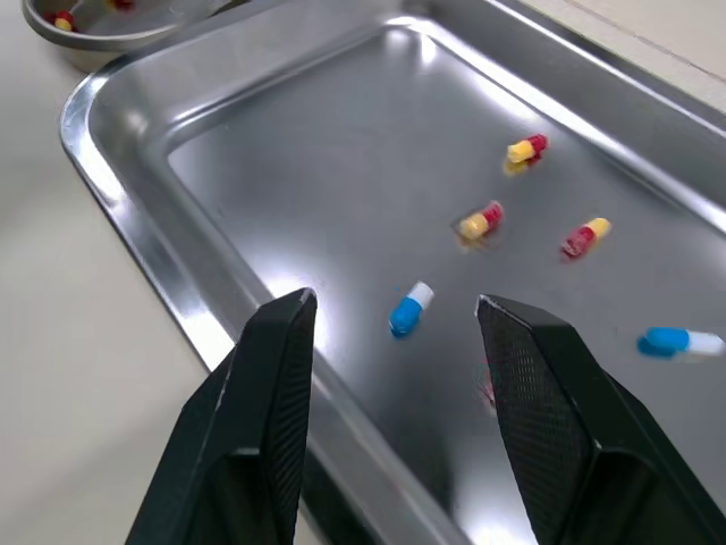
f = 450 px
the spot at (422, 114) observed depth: 21.6 cm.
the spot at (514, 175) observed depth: 19.7 cm.
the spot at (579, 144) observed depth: 20.8 cm.
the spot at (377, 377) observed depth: 14.4 cm.
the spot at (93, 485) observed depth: 12.5 cm.
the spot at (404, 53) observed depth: 24.0 cm.
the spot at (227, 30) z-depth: 20.4 cm.
